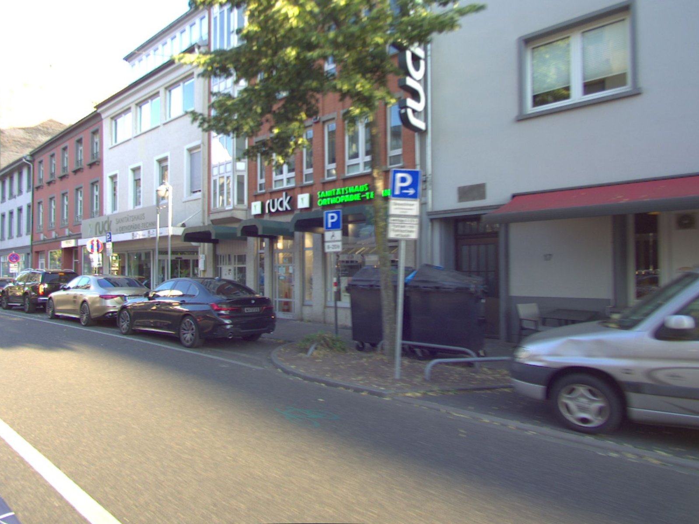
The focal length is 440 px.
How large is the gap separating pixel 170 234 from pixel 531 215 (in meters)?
11.6

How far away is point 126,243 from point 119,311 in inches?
384

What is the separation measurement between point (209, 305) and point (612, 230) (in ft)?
24.9

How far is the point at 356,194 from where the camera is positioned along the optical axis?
11.6 meters

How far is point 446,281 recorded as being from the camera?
24.3 feet

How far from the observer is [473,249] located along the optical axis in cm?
1022

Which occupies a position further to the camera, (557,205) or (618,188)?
(618,188)

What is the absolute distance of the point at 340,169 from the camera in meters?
12.1

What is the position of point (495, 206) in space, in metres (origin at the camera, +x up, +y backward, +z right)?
(1.10, -9.25, 2.99)

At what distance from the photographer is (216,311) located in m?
8.24

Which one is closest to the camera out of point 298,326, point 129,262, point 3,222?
point 298,326

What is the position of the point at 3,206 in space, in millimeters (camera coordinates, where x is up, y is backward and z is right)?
(4439, -34050, -28684)

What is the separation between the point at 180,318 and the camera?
347 inches

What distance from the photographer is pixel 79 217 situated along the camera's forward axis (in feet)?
79.6

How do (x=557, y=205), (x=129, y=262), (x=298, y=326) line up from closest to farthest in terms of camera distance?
(x=557, y=205)
(x=298, y=326)
(x=129, y=262)

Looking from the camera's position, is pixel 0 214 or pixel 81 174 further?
pixel 0 214

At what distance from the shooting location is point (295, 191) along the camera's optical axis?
1312cm

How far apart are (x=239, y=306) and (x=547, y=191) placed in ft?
21.2

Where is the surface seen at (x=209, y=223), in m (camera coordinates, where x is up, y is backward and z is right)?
(1.39, -15.82, -5.18)

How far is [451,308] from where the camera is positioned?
732 cm

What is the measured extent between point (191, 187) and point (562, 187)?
13560mm

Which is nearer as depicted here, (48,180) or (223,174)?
(223,174)

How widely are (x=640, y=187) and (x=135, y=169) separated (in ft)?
64.0
